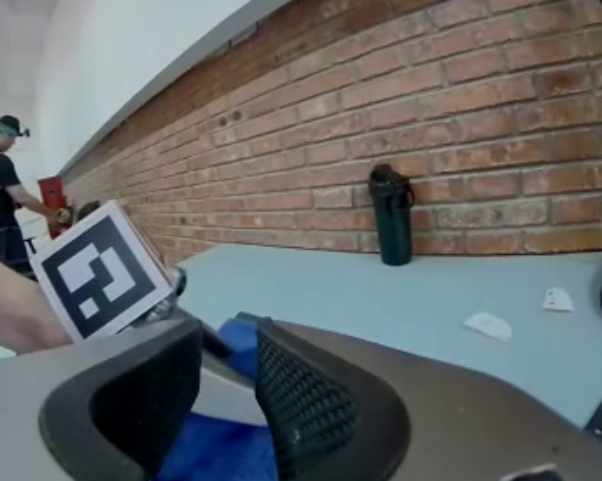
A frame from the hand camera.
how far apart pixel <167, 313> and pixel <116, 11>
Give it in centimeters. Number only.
143
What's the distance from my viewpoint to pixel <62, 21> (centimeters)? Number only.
111
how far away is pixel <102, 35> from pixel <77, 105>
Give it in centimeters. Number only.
64
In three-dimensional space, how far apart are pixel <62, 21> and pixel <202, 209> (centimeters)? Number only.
221
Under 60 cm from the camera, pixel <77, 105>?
no
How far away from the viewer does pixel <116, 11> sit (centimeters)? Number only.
73
